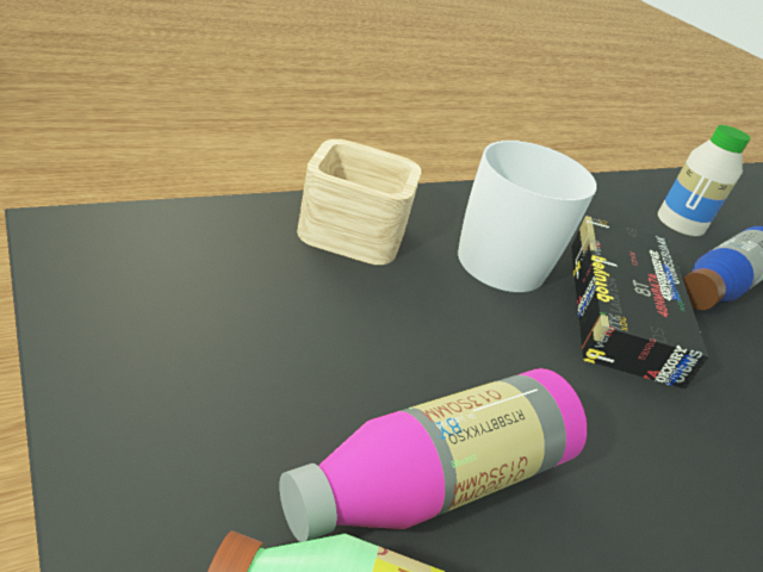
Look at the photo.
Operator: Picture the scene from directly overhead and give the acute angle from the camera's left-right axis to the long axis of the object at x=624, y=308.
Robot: 79°.
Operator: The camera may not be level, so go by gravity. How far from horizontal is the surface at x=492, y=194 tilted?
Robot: 89°.
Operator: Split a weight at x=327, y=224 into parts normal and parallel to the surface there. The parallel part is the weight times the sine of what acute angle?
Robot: 90°.
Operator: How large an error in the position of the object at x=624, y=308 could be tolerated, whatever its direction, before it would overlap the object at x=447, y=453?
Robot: 3.3 inches.
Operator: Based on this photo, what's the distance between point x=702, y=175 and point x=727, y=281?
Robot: 5.3 inches.
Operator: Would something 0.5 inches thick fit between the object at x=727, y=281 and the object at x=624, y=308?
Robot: No.
